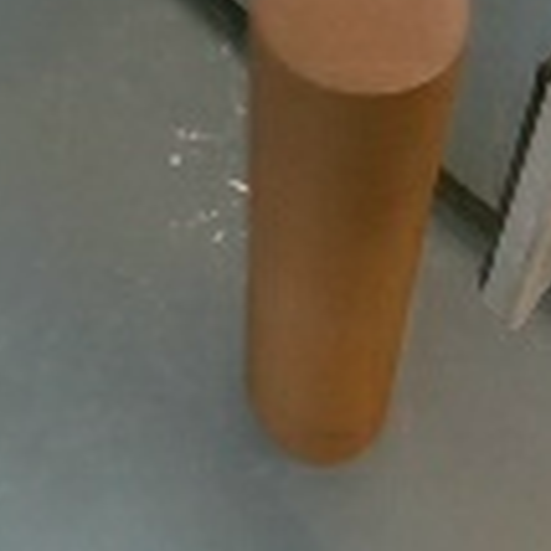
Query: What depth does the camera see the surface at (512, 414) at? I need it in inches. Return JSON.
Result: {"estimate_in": 8.7}
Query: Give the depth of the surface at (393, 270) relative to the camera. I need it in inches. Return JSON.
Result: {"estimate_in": 6.5}
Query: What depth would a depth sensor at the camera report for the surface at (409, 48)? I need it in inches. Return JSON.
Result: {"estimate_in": 5.4}
